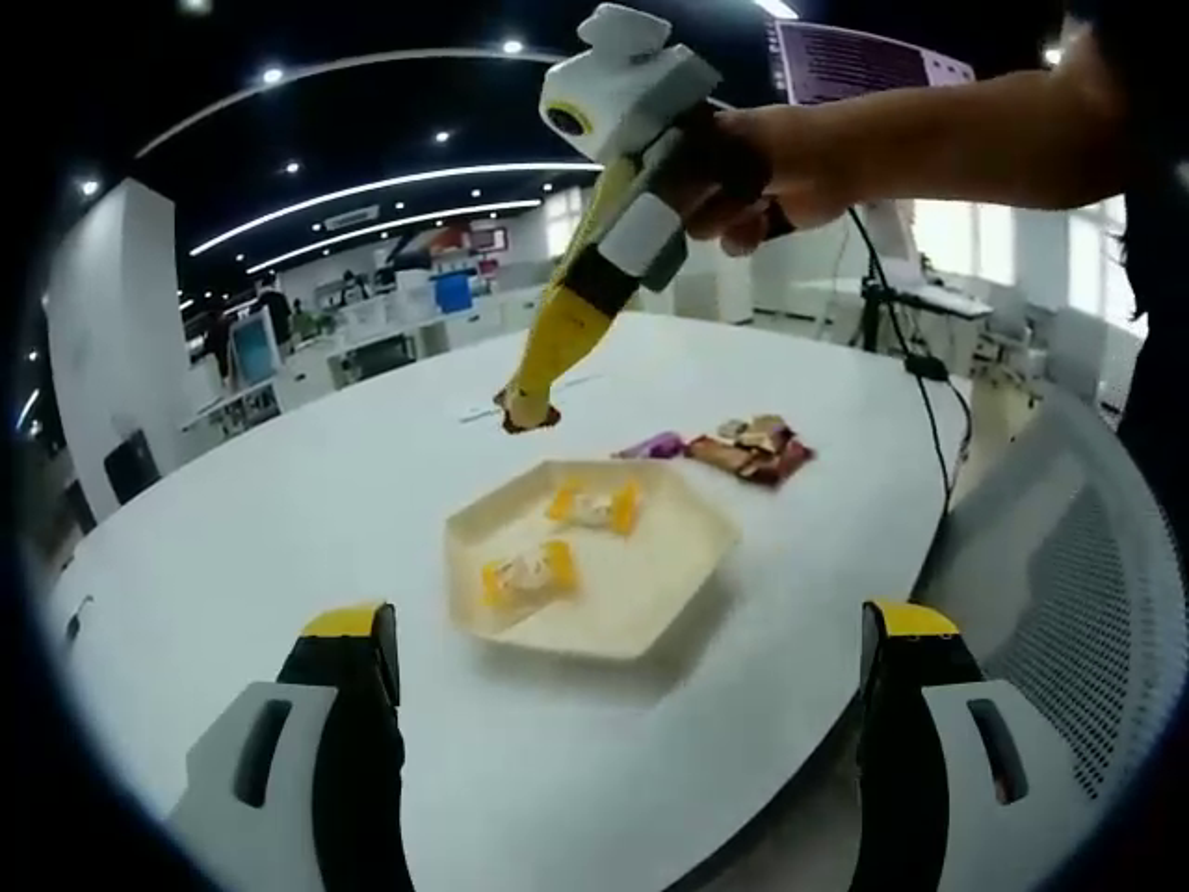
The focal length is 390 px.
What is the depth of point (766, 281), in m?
4.476
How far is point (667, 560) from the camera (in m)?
0.280
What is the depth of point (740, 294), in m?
4.148
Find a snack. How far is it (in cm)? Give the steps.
Pixel: (614, 511)
Opposite edges: (558, 493), (638, 510)
Apparent size = √((638 - 558)² + (510 - 493)²) = 82 px
Real size ≈ 7.0 cm
Distance from the camera = focal length × real size / apparent size = 390 × 7.0 / 82 = 33.3 cm
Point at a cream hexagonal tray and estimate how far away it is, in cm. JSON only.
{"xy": [638, 580], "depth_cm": 26.5}
